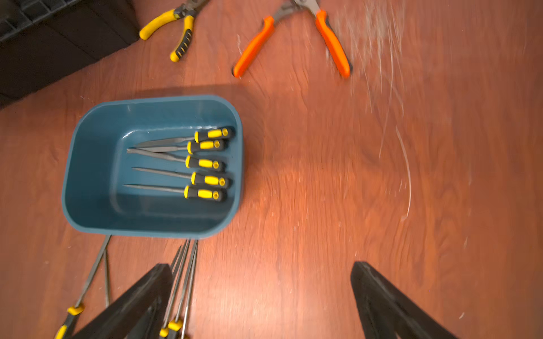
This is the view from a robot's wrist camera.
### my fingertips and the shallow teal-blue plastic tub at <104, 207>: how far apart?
roughly 0.312 m

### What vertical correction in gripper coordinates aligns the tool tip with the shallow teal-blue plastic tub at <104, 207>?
down by 0.093 m

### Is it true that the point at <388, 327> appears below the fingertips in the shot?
yes

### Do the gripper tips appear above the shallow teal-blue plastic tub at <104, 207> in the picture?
no

